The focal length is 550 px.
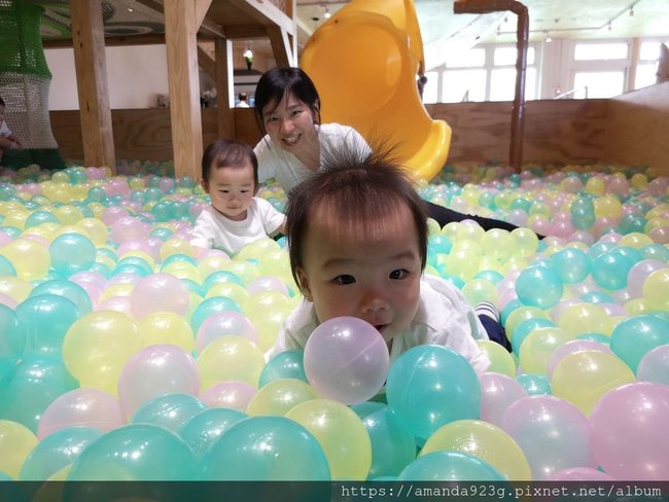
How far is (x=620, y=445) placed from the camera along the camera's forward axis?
1.87 feet

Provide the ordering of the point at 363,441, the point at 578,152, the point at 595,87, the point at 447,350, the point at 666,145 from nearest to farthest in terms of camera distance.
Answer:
the point at 363,441, the point at 447,350, the point at 666,145, the point at 578,152, the point at 595,87

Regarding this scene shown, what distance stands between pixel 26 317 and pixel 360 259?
580 mm

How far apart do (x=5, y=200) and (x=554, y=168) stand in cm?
306

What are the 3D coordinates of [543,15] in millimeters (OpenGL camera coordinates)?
(3325, 3734, -8703)

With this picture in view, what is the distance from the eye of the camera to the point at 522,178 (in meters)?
3.05

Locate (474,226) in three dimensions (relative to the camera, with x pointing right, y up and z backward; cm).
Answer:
(44, 8, -172)

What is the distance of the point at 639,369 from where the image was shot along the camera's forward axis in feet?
2.49

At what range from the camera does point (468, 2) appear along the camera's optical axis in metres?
3.06

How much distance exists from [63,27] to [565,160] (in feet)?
12.0

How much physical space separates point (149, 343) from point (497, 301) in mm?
784

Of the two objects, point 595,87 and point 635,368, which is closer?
point 635,368

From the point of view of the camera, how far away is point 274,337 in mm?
1027

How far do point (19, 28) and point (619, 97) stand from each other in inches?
143

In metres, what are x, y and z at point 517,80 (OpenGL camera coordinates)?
(1.07, 1.00, -3.22)

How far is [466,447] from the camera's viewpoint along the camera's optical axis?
53cm

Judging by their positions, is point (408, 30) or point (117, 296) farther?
point (408, 30)

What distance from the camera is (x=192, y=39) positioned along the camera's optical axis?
2479 mm

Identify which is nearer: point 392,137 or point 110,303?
point 110,303

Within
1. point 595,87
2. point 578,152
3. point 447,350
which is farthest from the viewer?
point 595,87

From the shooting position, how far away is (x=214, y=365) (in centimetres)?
83

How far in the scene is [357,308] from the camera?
74cm

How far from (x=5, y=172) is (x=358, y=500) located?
3.27m
